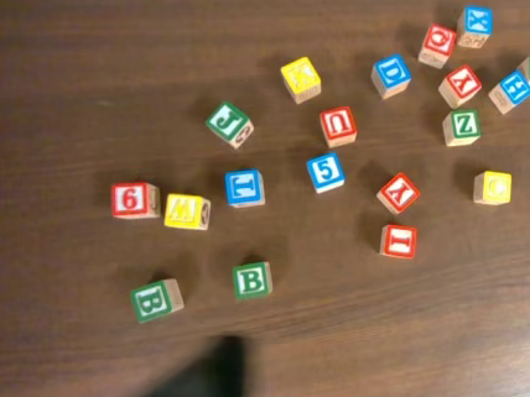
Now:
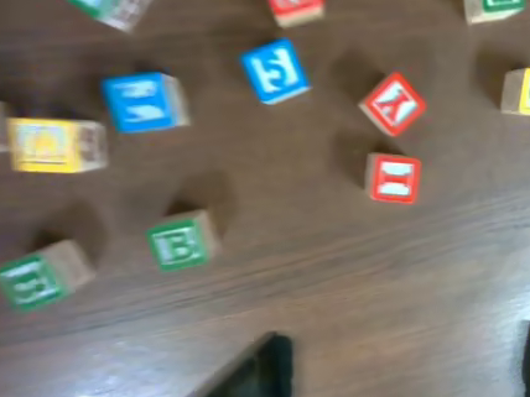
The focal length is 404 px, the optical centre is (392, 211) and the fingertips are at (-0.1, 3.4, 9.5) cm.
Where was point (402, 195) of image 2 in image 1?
[405, 252]
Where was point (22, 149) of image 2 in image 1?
[171, 211]
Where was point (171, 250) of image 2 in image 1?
[246, 283]
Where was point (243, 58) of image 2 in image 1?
[307, 162]
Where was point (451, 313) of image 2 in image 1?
[445, 357]
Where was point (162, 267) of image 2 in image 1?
[239, 296]
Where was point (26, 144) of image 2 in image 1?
[174, 208]
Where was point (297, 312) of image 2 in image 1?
[326, 346]
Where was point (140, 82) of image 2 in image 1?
[246, 174]
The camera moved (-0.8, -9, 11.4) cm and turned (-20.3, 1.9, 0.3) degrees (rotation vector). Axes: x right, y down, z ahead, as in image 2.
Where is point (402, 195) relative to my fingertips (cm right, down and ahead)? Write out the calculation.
In image 1: (405, 252)
Lens distortion: small
Corrected for the turn = (405, 252) rotated by (20.3, -1.9, -0.3) degrees = (391, 106)
Disparity in y = 106 - 195 = -89 px
Pixels from centre = 106 - 211 = -105 px
Depth = (focal length * move down - pixels from centre * move ahead) / disparity = (404 * (-9) - (-105) * 11.4) / (-89) = (-3636 - (-1197)) / (-89) = -2439 / (-89) = 27.4 cm
Right of the camera = (x - centre x) * depth / focal length = (402 - 392) * 27.4 / 404 = 0.7 cm
Down from the camera = (y - centre y) * depth / focal length = (195 - 211) * 27.4 / 404 = -1.1 cm
Offset = (right, down, depth) - fingertips = (0.7, -1.1, 27.4) - (-0.1, 3.4, 9.5) = (0.8, -4.5, 17.9) cm
Is that point where the fingertips would close? no
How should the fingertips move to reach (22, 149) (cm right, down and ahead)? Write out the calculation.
In image 1: (171, 211)
Lens distortion: small
Corrected for the turn = (171, 211) rotated by (20.3, -1.9, -0.3) degrees = (137, 61)
Disparity in x = 137 - 22 = 115 px
Pixels from centre = 137 - 392 = -255 px
Depth = (focal length * move right - pixels from centre * move ahead) / disparity = (404 * (-0.8) - (-255) * 11.4) / 115 = (-323.2 - (-2907)) / 115 = 2583.8 / 115 = 22.5 cm
Right of the camera: about -20.9 cm
Down from the camera: about -3.5 cm
Offset = (right, down, depth) - fingertips = (-20.9, -3.5, 22.5) - (-0.1, 3.4, 9.5) = (-20.8, -6.9, 13.0) cm
Is that point where the fingertips would close? no
